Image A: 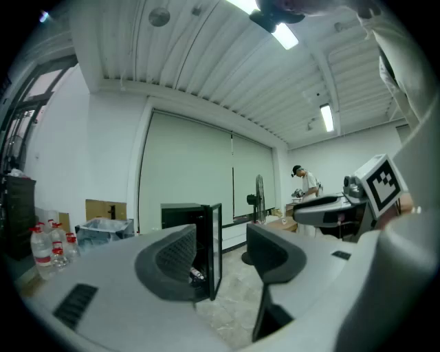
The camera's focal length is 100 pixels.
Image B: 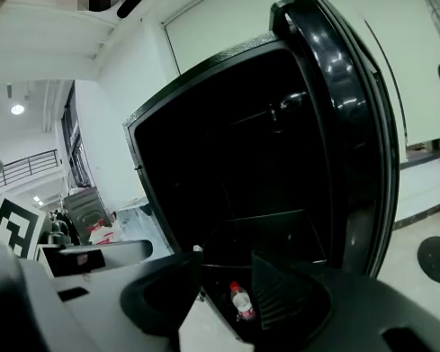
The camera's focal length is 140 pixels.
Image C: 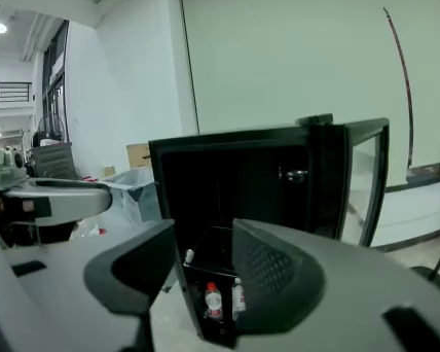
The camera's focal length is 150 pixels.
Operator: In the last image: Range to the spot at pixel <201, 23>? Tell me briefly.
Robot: Maybe 3 feet.
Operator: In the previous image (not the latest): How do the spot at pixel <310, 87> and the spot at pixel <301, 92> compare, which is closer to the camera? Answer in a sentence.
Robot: The nearer one is the spot at pixel <310, 87>.
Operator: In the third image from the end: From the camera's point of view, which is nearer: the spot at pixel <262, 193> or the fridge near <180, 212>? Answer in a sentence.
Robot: The fridge near <180, 212> is nearer.
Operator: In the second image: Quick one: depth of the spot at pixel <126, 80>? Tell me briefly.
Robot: Maybe 4 feet.
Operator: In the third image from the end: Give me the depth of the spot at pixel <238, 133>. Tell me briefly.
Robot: About 8 feet from the camera.
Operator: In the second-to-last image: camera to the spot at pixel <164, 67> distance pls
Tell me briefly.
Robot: Estimated at 3 feet.
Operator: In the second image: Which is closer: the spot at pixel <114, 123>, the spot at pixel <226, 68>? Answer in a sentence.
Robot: The spot at pixel <226, 68> sits closer.
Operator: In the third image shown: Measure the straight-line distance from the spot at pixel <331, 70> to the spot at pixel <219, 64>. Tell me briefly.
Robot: approx 3 feet
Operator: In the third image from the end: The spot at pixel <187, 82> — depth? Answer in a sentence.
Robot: I'd say 4 feet.
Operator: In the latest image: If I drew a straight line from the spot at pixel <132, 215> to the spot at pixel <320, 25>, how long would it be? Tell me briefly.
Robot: 6 feet
